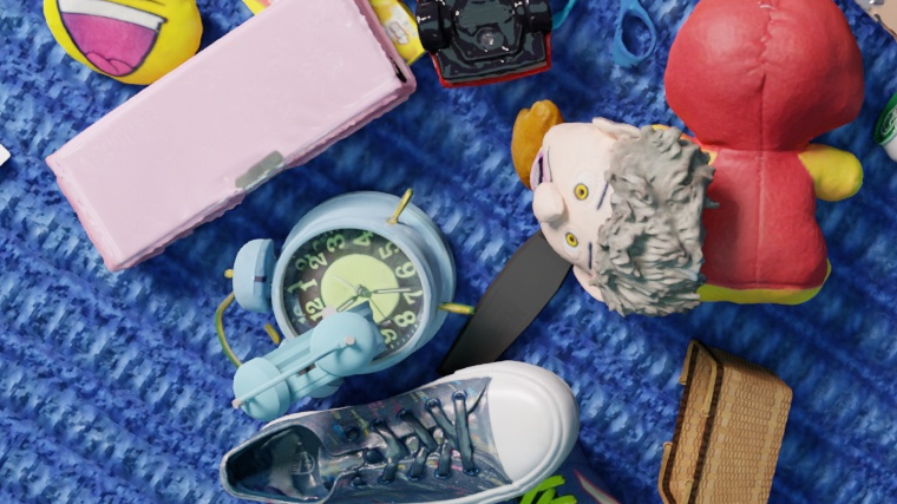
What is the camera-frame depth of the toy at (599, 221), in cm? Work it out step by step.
Edge pixels: (611, 120), (611, 310)
True size across the view ≈ 11.5 cm
Size in pixels = 310 − 120 = 190 px
Focal length ≈ 1080 px
Depth = focal length × true size ÷ size in pixels = 1080 × 11.5 ÷ 190 = 65.4 cm
